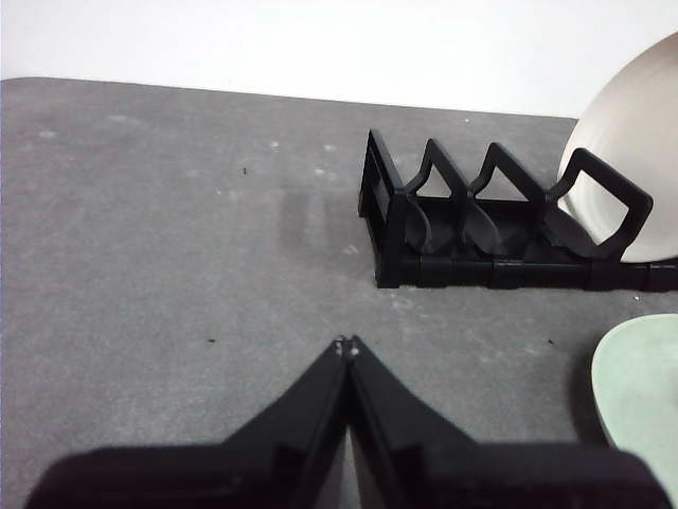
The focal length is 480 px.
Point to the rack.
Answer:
(498, 228)

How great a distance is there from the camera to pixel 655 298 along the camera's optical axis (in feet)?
1.21

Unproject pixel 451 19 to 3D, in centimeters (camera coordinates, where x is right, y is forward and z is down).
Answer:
(14.1, 65.0, -31.6)

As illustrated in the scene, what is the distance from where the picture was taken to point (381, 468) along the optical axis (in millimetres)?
79

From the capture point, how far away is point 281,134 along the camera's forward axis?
562 mm

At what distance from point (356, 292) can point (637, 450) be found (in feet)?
0.60

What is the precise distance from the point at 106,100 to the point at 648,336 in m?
0.61

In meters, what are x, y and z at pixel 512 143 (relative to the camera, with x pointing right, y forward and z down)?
(0.214, 0.625, -0.144)

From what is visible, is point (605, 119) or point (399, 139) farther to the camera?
point (399, 139)

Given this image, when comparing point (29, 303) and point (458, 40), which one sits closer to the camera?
point (29, 303)

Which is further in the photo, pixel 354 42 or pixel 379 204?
pixel 354 42

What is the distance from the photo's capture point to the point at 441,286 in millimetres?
350

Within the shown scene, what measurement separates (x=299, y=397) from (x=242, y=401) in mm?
168

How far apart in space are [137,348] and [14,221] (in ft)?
0.57

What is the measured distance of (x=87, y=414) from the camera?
234mm

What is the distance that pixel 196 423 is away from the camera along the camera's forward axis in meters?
0.24

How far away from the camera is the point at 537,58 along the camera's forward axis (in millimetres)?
690

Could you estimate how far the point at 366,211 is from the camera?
42.1 cm
